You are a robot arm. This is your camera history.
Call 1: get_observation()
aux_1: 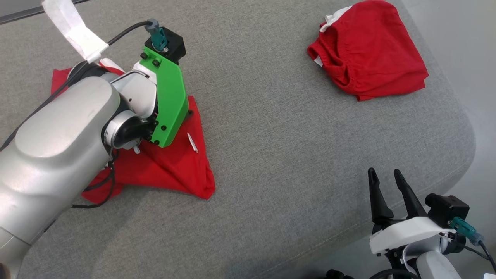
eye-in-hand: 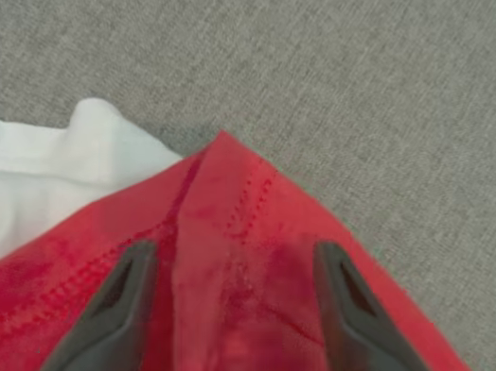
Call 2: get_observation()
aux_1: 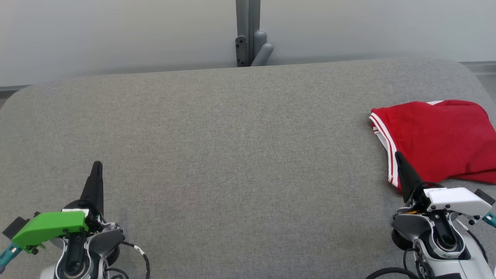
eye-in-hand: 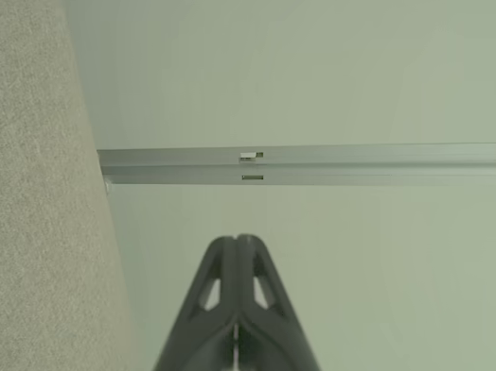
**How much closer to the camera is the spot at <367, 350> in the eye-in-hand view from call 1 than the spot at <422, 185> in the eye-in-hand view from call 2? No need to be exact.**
25 inches

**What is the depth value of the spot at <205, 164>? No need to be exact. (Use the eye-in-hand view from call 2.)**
~28 inches

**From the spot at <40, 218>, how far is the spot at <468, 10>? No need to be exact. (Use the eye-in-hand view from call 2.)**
~21 inches

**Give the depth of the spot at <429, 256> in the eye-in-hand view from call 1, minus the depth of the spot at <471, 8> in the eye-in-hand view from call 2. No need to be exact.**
-17 inches

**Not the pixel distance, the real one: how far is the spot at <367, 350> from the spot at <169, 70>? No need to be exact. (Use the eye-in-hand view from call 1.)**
~4 inches

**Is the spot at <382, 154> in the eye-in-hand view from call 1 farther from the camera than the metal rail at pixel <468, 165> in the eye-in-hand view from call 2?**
no

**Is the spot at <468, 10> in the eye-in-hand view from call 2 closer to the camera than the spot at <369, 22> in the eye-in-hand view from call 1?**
no

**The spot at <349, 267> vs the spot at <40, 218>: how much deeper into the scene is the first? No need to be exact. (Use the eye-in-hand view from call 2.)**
~19 inches

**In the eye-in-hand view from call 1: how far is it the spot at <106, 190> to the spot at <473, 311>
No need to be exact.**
~5 inches

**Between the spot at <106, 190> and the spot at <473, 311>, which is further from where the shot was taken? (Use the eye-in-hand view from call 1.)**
the spot at <473, 311>

